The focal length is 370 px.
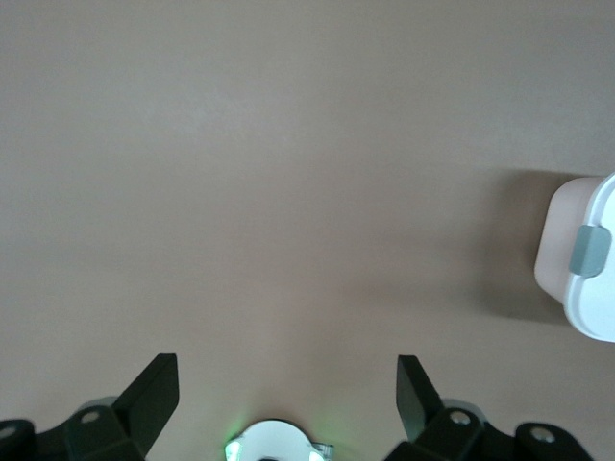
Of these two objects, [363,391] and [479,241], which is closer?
[479,241]

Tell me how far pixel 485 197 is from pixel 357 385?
0.404 meters

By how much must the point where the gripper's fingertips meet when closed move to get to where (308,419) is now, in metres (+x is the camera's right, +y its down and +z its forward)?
(0.007, 0.289, 0.542)

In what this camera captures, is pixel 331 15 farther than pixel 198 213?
No

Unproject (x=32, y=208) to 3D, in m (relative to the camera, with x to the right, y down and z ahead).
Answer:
(-0.495, -0.046, 0.656)

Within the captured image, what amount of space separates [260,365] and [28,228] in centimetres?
48.7

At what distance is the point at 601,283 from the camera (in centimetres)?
47.9

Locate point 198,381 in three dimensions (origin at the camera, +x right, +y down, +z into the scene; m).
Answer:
(-0.212, 0.279, 0.702)

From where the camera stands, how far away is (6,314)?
695 millimetres

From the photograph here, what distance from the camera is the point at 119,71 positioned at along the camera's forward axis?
0.607 meters

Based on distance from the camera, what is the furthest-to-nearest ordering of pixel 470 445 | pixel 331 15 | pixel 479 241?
pixel 479 241, pixel 331 15, pixel 470 445

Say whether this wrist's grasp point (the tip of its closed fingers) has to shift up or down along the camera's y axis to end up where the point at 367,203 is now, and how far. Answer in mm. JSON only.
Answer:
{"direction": "up", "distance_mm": 115}

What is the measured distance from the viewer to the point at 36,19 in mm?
598

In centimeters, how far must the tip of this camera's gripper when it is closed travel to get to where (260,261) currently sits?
49.6

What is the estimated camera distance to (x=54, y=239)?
664 millimetres

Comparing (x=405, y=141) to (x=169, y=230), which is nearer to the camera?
(x=405, y=141)

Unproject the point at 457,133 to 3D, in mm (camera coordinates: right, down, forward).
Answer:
(238, -164, 600)

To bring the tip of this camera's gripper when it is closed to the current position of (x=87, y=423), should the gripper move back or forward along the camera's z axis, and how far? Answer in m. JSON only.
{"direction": "back", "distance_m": 0.062}

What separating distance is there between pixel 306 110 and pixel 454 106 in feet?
0.778

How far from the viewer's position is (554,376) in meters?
0.665

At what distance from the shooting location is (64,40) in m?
0.602

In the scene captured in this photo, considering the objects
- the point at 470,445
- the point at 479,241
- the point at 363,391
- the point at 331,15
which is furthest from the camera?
the point at 363,391

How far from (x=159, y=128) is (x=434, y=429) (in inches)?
25.09

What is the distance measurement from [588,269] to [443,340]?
26.8cm

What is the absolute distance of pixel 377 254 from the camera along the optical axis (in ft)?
2.106

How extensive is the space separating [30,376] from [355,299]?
25.44 inches

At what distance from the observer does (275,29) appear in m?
0.584
